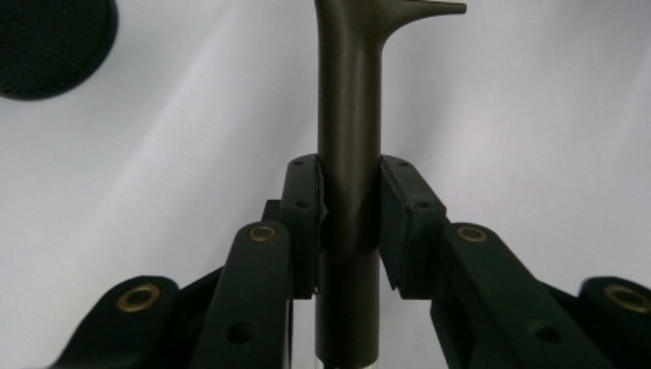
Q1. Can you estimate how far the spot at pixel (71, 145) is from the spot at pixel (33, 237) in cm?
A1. 5 cm

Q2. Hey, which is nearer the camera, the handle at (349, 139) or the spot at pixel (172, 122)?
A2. the handle at (349, 139)

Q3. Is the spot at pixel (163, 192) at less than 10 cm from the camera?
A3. nope

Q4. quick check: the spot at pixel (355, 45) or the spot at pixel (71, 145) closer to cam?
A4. the spot at pixel (355, 45)

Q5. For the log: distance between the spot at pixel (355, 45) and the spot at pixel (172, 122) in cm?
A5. 12 cm

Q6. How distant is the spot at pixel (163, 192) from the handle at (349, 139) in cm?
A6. 11 cm

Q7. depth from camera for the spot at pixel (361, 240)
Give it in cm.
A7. 9 cm

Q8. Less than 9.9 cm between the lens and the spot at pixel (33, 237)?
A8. nope

